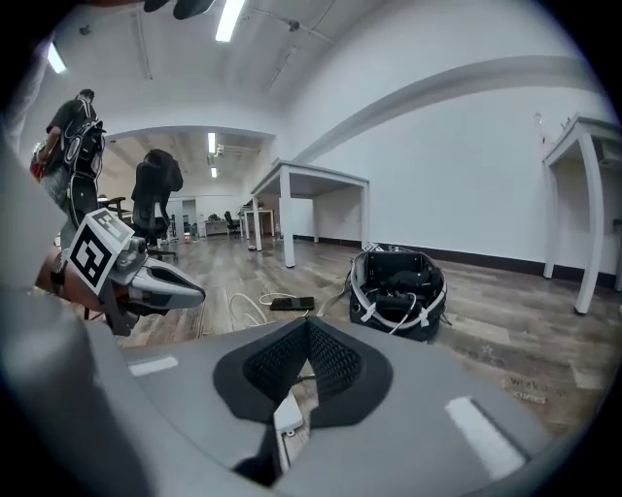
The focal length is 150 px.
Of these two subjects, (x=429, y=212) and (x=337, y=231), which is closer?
(x=429, y=212)

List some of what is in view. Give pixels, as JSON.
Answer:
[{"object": "strip", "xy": [287, 419]}]

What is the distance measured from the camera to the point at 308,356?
0.097 meters

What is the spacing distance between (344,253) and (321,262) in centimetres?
36.8

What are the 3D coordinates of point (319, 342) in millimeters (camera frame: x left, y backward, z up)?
(-6, -87, -64)

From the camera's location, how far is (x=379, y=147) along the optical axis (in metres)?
1.262

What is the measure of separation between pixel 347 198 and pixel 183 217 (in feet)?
22.332

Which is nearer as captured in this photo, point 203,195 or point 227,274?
point 227,274

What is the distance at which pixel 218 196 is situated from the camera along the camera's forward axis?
5567 millimetres

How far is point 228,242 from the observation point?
3.216m

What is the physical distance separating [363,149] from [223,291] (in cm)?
184.2

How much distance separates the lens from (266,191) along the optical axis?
156.9 cm

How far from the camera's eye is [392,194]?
126.9 cm

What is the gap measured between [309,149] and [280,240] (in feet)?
5.761

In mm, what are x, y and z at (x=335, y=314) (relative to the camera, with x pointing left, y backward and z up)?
(-87, -480, -243)

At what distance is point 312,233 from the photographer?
8.268ft

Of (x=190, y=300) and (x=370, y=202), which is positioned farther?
(x=370, y=202)

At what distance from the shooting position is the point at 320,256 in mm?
1389
